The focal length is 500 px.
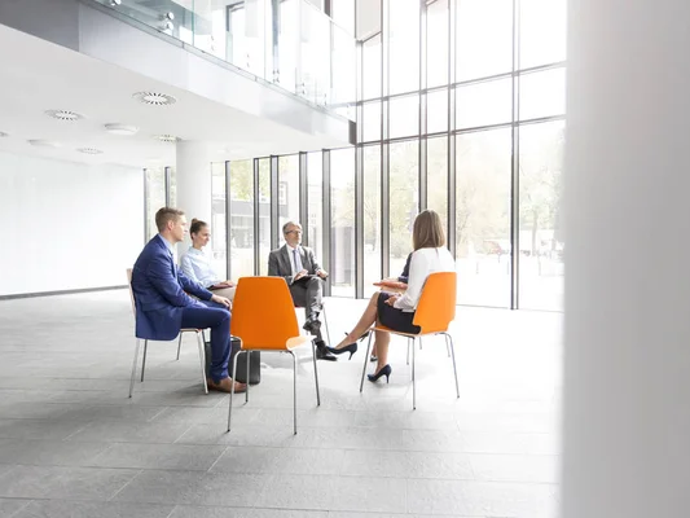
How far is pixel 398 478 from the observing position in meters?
2.36

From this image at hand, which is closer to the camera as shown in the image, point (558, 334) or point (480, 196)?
point (558, 334)

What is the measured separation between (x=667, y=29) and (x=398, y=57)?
386 inches

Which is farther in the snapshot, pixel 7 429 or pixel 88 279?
pixel 88 279

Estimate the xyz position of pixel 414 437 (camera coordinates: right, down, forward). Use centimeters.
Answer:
(40, 103, 288)

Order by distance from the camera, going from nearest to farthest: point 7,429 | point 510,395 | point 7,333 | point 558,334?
point 558,334
point 7,429
point 510,395
point 7,333

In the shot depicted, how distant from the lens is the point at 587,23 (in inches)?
33.3

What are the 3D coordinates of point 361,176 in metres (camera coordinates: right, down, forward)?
(0.34, -1.67, 10.16)

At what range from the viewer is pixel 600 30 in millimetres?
806

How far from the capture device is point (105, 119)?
757cm

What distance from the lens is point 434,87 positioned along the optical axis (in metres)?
9.21

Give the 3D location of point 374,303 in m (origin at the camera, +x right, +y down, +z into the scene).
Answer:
(0.25, 0.37, 4.17)

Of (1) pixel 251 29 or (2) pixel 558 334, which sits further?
(1) pixel 251 29

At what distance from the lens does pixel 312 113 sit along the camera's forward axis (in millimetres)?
8587

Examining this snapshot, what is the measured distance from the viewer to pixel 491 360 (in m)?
4.80

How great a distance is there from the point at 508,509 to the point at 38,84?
21.4ft

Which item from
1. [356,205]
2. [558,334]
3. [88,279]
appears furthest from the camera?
[88,279]

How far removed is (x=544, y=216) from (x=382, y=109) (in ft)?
12.4

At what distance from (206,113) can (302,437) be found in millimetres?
5544

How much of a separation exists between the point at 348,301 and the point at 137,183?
7231 mm

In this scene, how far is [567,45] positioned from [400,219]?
8828mm

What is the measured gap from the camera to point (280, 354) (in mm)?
5073

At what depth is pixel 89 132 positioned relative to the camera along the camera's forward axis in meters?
8.51
